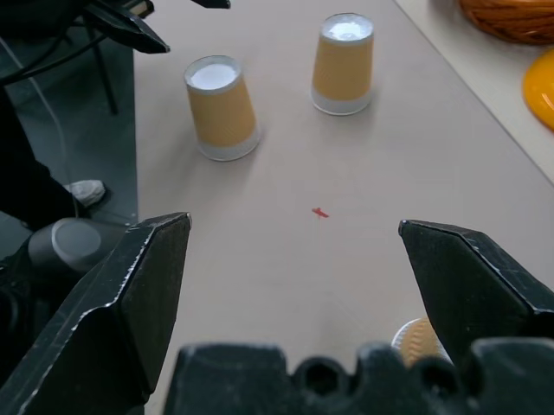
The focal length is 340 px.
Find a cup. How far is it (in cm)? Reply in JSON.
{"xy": [223, 117], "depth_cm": 32.5}
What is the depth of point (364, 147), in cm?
36.4
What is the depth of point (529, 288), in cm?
6.1
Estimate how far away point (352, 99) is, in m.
0.375
